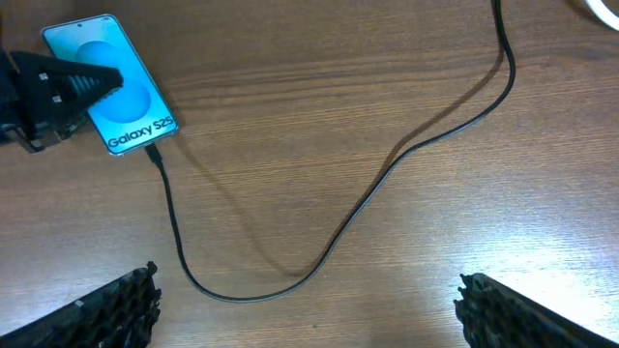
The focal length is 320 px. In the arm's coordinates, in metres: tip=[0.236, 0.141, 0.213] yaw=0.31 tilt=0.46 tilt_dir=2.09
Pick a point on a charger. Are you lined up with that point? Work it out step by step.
Charger: pixel (362, 204)
Spot straight below the gripper: (329, 212)
Gap right in the image ≈ 0.032 m
Gap up in the image ≈ 0.009 m
Image right, in the arm's axes = (cos(yaw), sin(yaw)) = (cos(0.31), sin(0.31)) = (0.952, 0.305)
Image up, in the arm's axes = (-sin(yaw), cos(yaw)) = (-0.305, 0.952)
Move = gap right · image right + gap up · image up = 0.032 · (0.952, 0.305) + 0.009 · (-0.305, 0.952) = (0.028, 0.018) m
Target = tip + move = (0.236, 0.141) + (0.028, 0.018) = (0.264, 0.159) m
Distance to move = √(0.028² + 0.018²) = 0.033 m
Lined up (within 0.02 m)? 0.033 ≥ 0.02, so no
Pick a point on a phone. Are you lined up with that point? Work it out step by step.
Phone: pixel (135, 110)
Spot straight below the gripper: (329, 212)
Gap right in the image ≈ -0.196 m
Gap up in the image ≈ 0.102 m
Image right, in the arm's axes = (cos(yaw), sin(yaw)) = (cos(0.31), sin(0.31)) = (0.952, 0.305)
Image up, in the arm's axes = (-sin(yaw), cos(yaw)) = (-0.305, 0.952)
Move = gap right · image right + gap up · image up = -0.196 · (0.952, 0.305) + 0.102 · (-0.305, 0.952) = (-0.218, 0.037) m
Target = tip + move = (0.236, 0.141) + (-0.218, 0.037) = (0.018, 0.178) m
Distance to move = √((-0.218)² + 0.037²) = 0.221 m
Lined up (within 0.02 m)? 0.221 ≥ 0.02, so no
